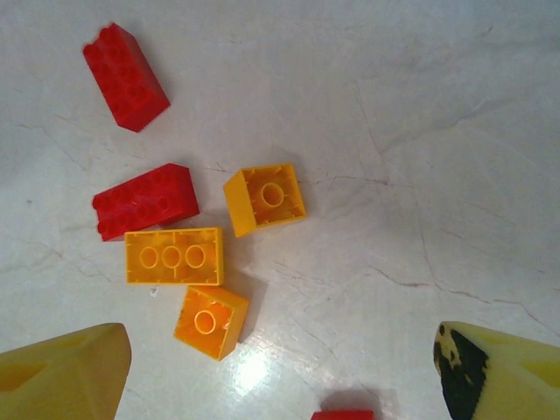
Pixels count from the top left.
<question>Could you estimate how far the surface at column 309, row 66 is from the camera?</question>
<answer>~0.196m</answer>
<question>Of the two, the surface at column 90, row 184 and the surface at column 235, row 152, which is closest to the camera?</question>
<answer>The surface at column 235, row 152</answer>
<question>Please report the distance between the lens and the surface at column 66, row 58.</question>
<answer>~0.262m</answer>
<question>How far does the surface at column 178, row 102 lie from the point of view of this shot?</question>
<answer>~0.225m</answer>
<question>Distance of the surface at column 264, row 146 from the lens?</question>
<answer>~0.203m</answer>
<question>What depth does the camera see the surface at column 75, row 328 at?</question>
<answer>~0.248m</answer>
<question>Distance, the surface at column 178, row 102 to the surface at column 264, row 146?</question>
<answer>~0.070m</answer>
